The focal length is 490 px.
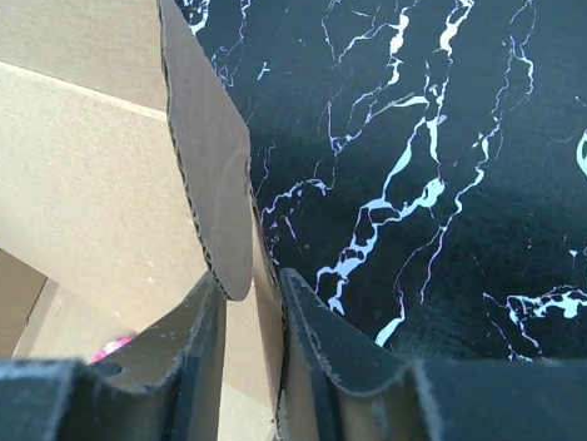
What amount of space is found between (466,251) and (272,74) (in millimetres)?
191

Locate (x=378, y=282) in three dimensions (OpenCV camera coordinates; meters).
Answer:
(0.054, 0.040, 0.320)

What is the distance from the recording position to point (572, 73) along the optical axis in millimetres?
305

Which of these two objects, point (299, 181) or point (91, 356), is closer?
point (299, 181)

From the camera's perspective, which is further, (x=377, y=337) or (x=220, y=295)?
(x=377, y=337)

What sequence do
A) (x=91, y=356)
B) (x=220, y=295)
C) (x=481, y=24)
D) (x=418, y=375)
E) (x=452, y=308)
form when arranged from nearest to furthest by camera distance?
(x=418, y=375) → (x=220, y=295) → (x=452, y=308) → (x=481, y=24) → (x=91, y=356)

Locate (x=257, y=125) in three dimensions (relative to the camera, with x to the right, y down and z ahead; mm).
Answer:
(-28, -72, 370)

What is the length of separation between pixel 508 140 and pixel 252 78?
0.621ft

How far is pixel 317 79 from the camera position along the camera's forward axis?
1.184 ft

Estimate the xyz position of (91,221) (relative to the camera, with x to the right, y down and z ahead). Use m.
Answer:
(-0.098, 0.000, 0.231)

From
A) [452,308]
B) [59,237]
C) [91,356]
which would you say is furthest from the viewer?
[91,356]

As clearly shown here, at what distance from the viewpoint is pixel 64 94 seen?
16.8 cm

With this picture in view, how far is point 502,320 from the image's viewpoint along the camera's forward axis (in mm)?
293

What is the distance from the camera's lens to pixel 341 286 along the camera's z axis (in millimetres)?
327

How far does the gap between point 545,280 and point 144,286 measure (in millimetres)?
224

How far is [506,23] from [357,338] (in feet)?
0.997

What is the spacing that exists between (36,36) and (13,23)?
0.011 meters

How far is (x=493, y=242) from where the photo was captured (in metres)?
0.302

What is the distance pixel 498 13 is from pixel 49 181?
0.966 feet

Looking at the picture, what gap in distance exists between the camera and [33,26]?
151 millimetres

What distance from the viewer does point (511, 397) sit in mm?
33

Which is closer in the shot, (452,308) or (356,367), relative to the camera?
(356,367)

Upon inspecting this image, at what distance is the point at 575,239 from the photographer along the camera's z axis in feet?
0.947
